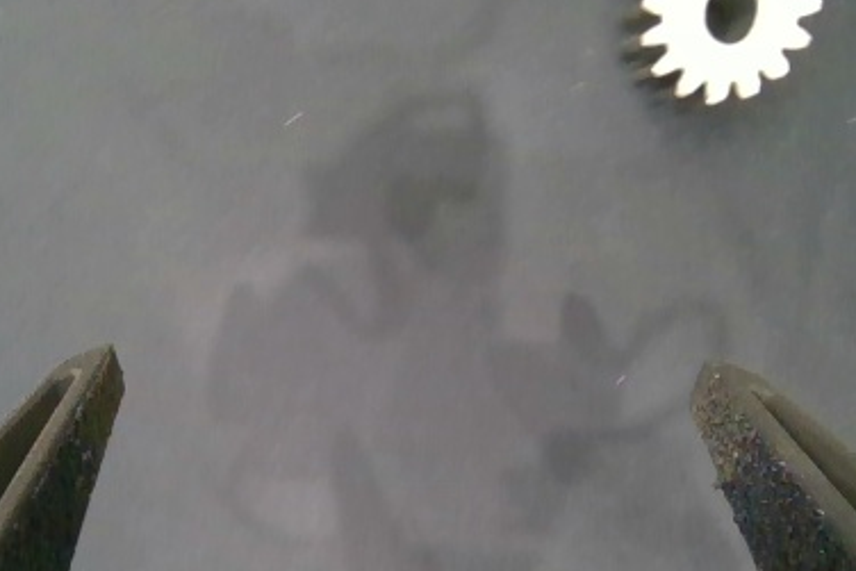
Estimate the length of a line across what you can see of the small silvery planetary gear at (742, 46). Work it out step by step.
Actual span ~ 4.1 cm
Edge pixels: (643, 46), (804, 46)
Apparent span = 804 - 643 = 161 px
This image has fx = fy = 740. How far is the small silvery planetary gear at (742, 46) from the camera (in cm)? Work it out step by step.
Distance from the camera = focal length * actual span / apparent span = 740 * 4.1 / 161 = 18.8 cm
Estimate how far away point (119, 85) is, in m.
0.220
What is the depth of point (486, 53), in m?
0.213
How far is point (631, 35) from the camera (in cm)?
20.9
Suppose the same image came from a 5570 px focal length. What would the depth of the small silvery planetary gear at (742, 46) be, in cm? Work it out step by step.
Distance from the camera = focal length * actual span / apparent span = 5570 * 4.1 / 161 = 141.8 cm
